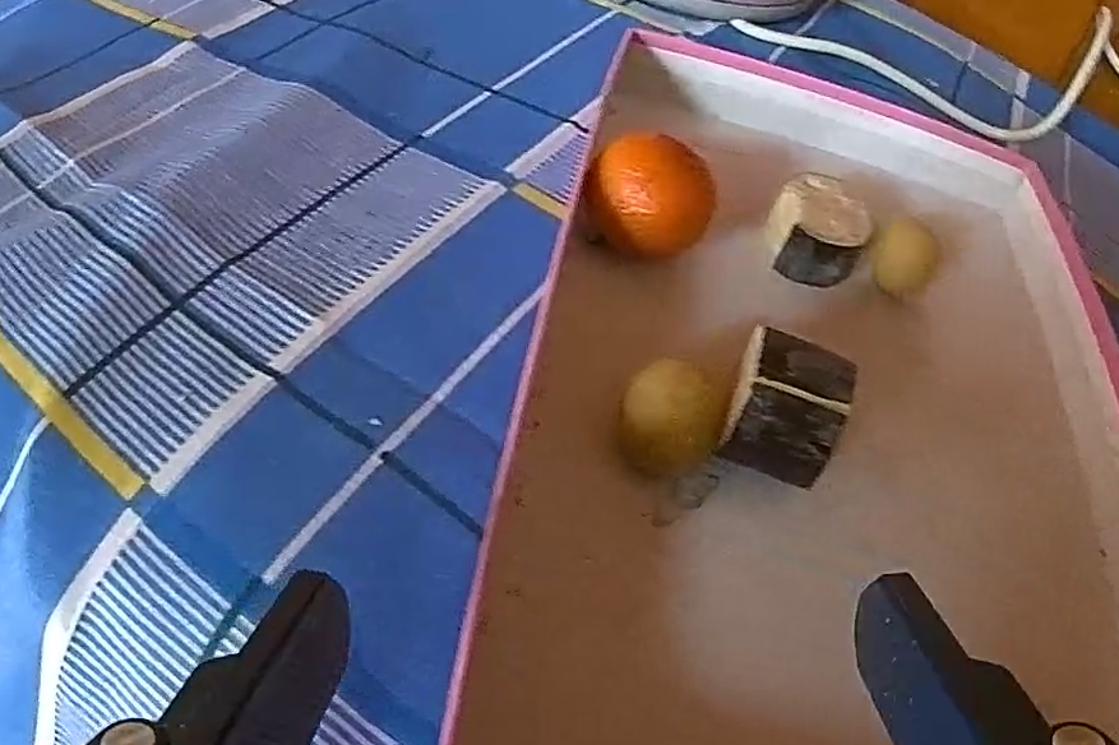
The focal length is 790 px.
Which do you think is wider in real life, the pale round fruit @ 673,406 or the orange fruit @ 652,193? The orange fruit.
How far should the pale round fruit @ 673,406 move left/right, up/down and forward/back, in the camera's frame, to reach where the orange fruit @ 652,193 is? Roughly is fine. Left 2 mm, up 59 mm, forward 40 mm.
